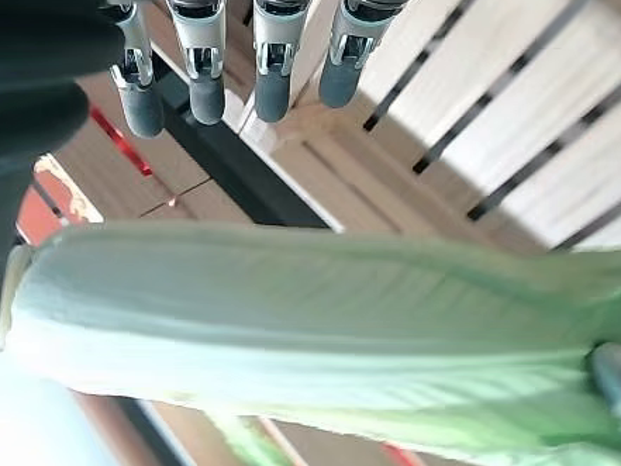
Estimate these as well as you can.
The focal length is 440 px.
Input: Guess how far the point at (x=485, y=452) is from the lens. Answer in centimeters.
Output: Roughly 12.4 centimeters.
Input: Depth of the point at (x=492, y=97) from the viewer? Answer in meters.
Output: Around 0.479 meters.
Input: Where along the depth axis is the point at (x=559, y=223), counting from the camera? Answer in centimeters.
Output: Depth: 48.3 centimeters.
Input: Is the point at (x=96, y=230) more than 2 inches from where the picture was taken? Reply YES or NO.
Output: YES
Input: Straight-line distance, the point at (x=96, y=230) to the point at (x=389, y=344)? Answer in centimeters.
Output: 7.0 centimeters
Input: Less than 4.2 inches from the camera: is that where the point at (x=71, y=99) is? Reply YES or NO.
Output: YES
